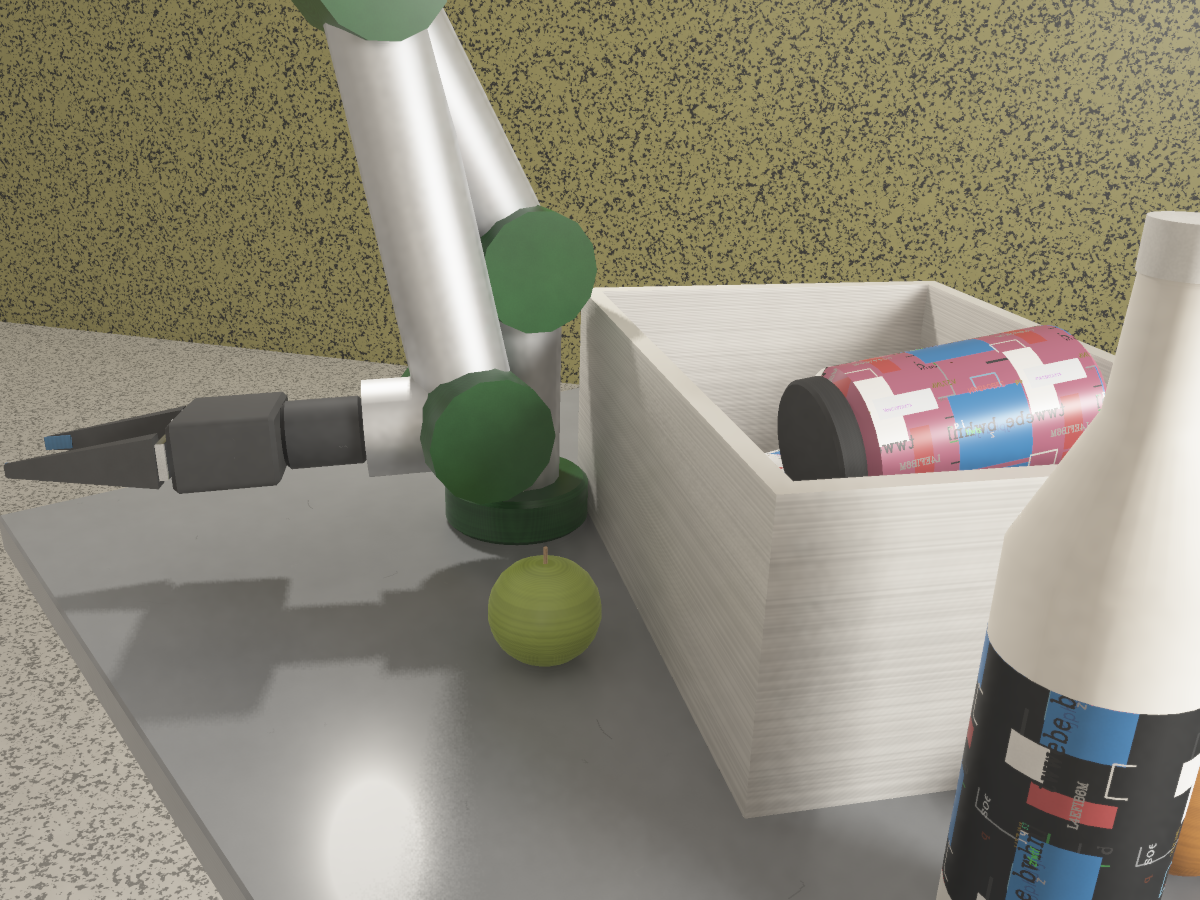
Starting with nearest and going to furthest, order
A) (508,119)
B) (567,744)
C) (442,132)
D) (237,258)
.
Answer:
(567,744) < (442,132) < (508,119) < (237,258)

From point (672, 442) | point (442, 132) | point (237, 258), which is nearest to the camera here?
point (672, 442)

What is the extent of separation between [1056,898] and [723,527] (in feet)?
0.693

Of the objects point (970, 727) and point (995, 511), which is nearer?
point (970, 727)

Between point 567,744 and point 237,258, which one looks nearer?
point 567,744

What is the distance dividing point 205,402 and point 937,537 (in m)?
0.470

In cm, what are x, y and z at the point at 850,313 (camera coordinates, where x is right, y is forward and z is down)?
(20.4, 84.7, -11.1)

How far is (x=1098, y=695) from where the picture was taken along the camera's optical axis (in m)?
0.335

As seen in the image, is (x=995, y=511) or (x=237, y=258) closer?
(x=995, y=511)

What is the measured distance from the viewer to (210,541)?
0.758 meters

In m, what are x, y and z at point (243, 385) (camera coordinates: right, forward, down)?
(-1.127, 3.294, -0.204)

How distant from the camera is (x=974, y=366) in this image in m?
0.526

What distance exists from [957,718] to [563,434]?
542mm

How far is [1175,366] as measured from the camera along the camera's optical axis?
12.45 inches

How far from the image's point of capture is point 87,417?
298.1cm

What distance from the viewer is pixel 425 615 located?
66.9 cm

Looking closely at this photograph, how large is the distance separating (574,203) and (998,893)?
2977mm

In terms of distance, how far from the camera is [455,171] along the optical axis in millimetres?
649

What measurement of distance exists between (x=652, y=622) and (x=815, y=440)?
0.598 feet

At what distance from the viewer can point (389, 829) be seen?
487 millimetres

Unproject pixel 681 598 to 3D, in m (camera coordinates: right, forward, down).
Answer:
(0.046, 0.584, 0.083)

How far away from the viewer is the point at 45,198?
368.5 cm

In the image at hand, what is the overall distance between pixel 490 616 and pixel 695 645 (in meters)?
0.123
